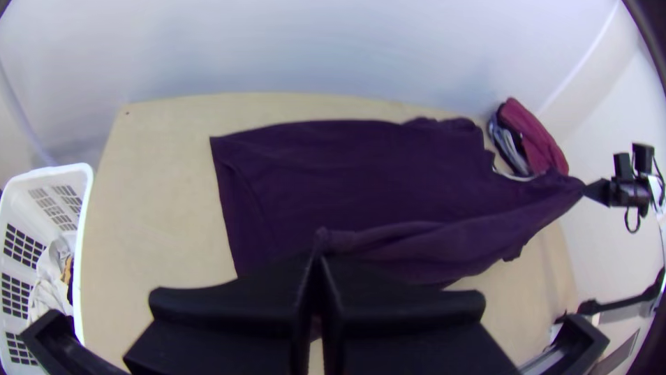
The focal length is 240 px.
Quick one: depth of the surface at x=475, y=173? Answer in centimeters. approx. 48.0 cm
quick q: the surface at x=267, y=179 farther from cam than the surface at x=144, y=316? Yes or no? yes
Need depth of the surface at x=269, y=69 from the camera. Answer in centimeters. approx. 43.6 cm
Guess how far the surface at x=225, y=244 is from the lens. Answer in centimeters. approx. 27.6 cm
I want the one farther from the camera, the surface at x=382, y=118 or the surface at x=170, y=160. the surface at x=382, y=118
